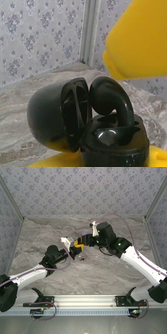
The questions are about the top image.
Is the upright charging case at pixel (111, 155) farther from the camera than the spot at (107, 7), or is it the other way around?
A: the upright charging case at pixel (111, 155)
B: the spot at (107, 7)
B: the spot at (107, 7)
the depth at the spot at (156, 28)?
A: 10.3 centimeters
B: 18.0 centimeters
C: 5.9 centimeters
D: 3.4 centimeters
C: 5.9 centimeters
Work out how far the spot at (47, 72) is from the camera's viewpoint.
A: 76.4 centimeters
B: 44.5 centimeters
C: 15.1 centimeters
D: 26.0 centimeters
A: 76.4 centimeters
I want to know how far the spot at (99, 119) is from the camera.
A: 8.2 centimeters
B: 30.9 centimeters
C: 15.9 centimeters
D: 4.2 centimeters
A: 8.2 centimeters
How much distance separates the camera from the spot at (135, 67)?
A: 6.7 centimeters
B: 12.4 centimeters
A: 6.7 centimeters
